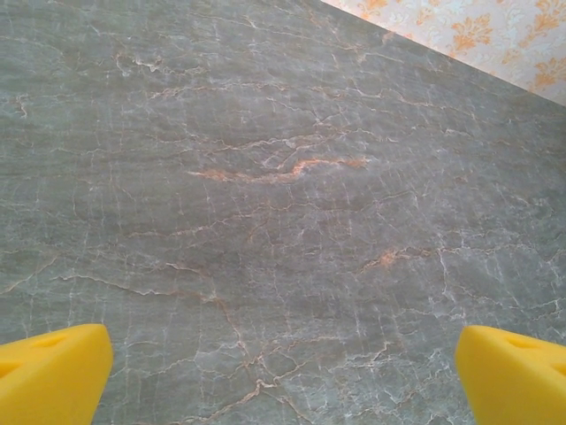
**Question:** Depth order question: does point column 262, row 380 come after point column 309, row 187 going away from the camera?
**Answer:** No

**Question:** Depth order question: does point column 519, row 29 come after point column 395, row 390 going away from the camera?
**Answer:** Yes

**Question:** Depth order question: does point column 441, row 141 come after point column 210, row 177 going away from the camera?
**Answer:** Yes

**Question:** Need depth of point column 320, row 64 from the camera. Report lengths in meters. Roughly is fine. Tell me briefly.
**Answer:** The distance between the lens and point column 320, row 64 is 0.40 m.

**Question:** In the actual world, point column 210, row 177 is how far from point column 320, row 64? Report lengths in meters. Roughly is fine. Tell me briefly.
**Answer:** distance from point column 210, row 177 to point column 320, row 64 is roughly 0.21 m

**Question:** Straight-line distance, point column 395, row 390 to point column 309, row 187? Report lengths in meters. Roughly is fine. Tell me briefly.
**Answer:** The estimated distance from point column 309, row 187 to point column 395, row 390 is 0.18 m.

**Question:** What is the distance between point column 519, row 29 and point column 441, row 141, measured point to point? Report lengths in meters. Roughly is fine. Tell me briefly.
**Answer:** As the crow flies, point column 519, row 29 to point column 441, row 141 is 0.21 m.

